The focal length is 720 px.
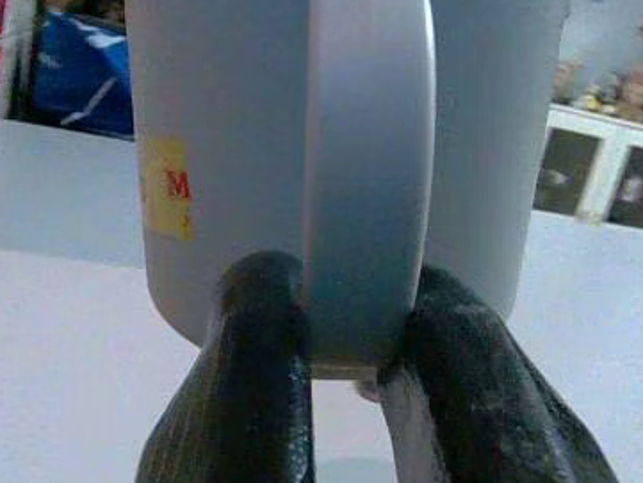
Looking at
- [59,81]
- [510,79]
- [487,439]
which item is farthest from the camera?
[59,81]

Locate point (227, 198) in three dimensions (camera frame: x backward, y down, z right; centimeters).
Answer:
(-11.1, -0.7, -1.4)

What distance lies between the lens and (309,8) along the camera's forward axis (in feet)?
0.306

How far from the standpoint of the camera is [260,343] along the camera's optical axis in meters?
0.076

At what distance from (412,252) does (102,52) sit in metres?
0.976

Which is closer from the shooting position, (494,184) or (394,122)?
(394,122)

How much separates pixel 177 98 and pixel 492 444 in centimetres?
7.4

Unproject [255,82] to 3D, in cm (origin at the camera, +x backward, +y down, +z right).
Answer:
(-9.9, -2.2, -0.9)

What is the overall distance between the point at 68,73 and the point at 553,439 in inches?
39.95

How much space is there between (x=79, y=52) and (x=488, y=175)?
0.961 metres

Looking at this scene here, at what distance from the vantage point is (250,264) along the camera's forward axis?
3.93 inches

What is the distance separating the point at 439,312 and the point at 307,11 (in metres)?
0.042

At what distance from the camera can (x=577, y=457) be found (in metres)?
0.065

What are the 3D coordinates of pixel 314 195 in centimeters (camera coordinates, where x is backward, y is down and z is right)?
(-8.2, -0.5, -0.1)

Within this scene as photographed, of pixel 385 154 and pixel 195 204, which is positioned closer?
pixel 385 154

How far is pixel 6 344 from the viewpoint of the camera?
0.356 meters

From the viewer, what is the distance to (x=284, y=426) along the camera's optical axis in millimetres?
64

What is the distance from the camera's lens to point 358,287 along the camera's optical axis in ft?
0.273

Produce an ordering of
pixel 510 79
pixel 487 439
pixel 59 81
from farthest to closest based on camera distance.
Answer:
1. pixel 59 81
2. pixel 510 79
3. pixel 487 439

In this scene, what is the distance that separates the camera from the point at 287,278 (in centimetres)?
9.3

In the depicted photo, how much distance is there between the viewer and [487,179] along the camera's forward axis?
116 millimetres
